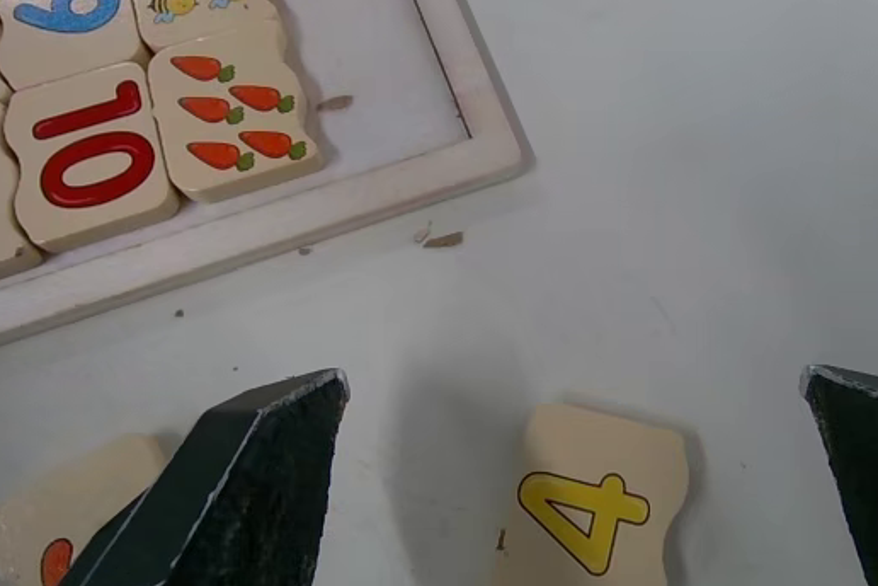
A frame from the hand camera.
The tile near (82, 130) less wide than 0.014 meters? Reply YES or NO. NO
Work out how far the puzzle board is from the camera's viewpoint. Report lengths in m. 0.136 meters
